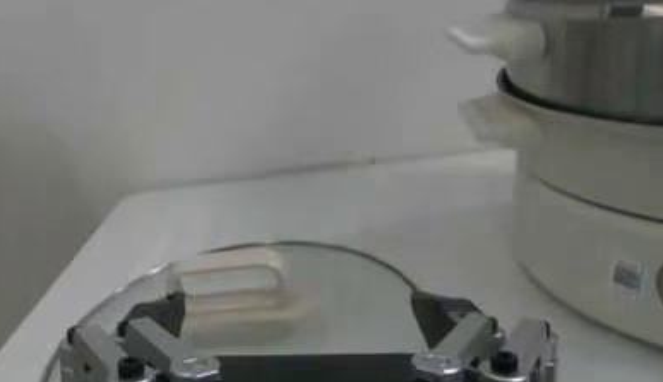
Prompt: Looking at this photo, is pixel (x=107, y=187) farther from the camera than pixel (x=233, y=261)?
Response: Yes.

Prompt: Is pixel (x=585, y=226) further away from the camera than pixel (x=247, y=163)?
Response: No.

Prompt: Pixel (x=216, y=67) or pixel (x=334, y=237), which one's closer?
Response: Pixel (x=334, y=237).

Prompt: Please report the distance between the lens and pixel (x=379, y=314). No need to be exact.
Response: About 42 centimetres.

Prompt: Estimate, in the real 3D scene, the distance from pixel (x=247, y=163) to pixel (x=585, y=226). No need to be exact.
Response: About 45 centimetres.

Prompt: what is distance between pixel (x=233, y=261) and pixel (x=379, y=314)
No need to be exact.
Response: About 12 centimetres.

